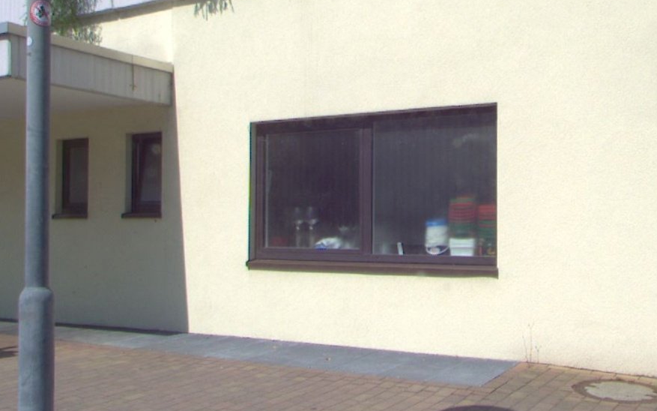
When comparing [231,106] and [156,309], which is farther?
[156,309]

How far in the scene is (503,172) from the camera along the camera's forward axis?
670cm

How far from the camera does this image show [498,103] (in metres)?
6.75

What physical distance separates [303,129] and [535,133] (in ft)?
8.69

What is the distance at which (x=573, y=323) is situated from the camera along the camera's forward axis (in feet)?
20.8

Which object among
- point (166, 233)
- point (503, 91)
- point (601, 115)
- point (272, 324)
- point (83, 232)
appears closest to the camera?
point (601, 115)

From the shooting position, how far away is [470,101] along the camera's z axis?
22.7ft

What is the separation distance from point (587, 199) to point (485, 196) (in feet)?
3.29

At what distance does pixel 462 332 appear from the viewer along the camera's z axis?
22.7 feet

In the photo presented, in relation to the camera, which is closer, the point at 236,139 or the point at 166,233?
the point at 236,139

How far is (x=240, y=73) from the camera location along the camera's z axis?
848 cm

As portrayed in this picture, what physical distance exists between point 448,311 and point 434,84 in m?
2.12

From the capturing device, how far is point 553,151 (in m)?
6.46

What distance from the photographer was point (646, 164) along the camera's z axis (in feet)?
19.8

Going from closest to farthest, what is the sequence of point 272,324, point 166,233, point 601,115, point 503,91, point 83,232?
point 601,115, point 503,91, point 272,324, point 166,233, point 83,232

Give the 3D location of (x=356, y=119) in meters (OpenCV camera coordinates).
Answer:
(0.30, -0.86, 7.68)

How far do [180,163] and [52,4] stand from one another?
6.42m

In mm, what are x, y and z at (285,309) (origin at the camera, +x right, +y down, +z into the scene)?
(-456, 1084, 8058)

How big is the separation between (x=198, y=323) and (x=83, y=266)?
2071 millimetres

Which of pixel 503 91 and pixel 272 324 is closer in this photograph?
pixel 503 91

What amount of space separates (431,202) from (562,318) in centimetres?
169

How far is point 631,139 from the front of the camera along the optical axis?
6.08 m

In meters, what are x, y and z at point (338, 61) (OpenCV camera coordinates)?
(0.12, -1.46, 7.76)
